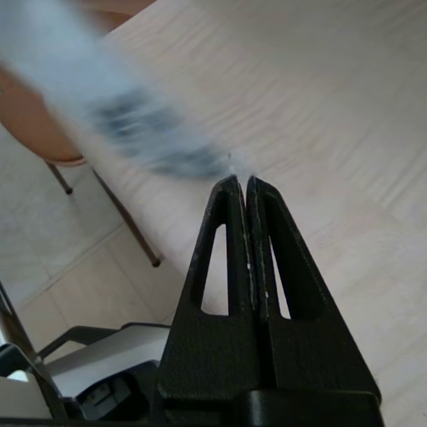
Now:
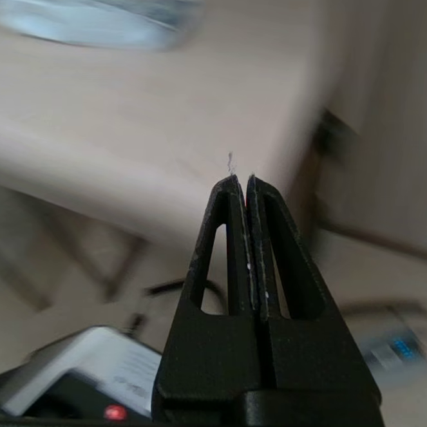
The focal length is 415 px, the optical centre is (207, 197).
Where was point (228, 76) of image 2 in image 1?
out of view
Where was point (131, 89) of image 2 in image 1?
[303, 156]
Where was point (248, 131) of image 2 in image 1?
out of view
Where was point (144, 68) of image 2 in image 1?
[328, 128]
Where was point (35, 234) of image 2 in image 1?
hidden
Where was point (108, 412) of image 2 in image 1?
hidden
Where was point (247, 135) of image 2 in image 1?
out of view
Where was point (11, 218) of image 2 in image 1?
hidden
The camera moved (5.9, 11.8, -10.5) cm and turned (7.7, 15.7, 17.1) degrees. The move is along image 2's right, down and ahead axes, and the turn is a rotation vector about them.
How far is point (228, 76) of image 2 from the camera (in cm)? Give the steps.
Same point in image 1: out of view, so can't triangulate
Depth by eye ≈ 42.0 cm
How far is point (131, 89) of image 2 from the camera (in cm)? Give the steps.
Same point in image 1: (303, 156)
Lens distortion: small
Corrected for the turn = (303, 156) rotated by (-7.7, -15.7, -17.1) degrees = (181, 203)
Disparity in y = 203 - 89 = 114 px
Pixels from centre = 203 - 197 = 6 px
Depth = (focal length × move down - pixels from centre × move ahead) / disparity = (415 × 11.8 - 6 × (-10.5)) / 114 = (4897 - (-63)) / 114 = 4960 / 114 = 43.5 cm
